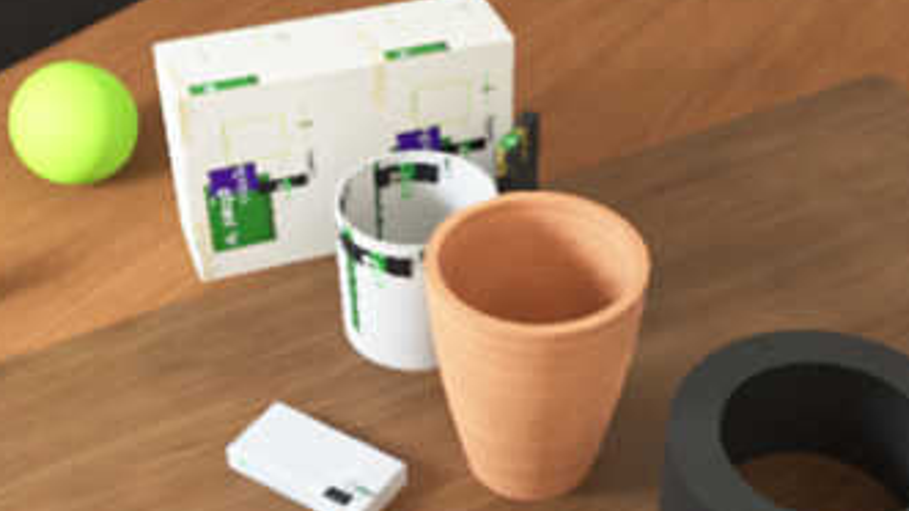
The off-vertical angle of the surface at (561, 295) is 8°.
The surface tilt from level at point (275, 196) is 90°.
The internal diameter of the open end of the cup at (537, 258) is 6.9cm.
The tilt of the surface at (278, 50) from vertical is 90°.
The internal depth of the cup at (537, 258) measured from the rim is 8.9cm.
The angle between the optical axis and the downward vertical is 51°.
